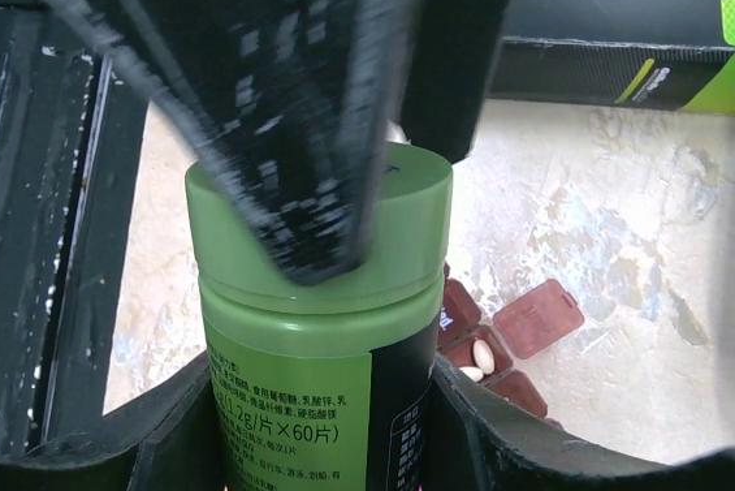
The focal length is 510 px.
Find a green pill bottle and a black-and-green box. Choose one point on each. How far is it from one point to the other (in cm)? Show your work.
Green pill bottle: at (323, 367), depth: about 8.8 cm
Black-and-green box: at (638, 39), depth: about 26.4 cm
Gap across the image: about 21.8 cm
Depth gap = 26.4 - 8.8 = 17.6 cm
Distance = sqrt(gap across the image^2 + depth gap^2) = sqrt(21.8^2 + 17.6^2) = 28.0 cm
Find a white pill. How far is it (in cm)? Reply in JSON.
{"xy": [481, 354], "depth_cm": 27.6}
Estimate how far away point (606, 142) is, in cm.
30.8
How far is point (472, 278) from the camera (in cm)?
29.6
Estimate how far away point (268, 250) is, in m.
0.073
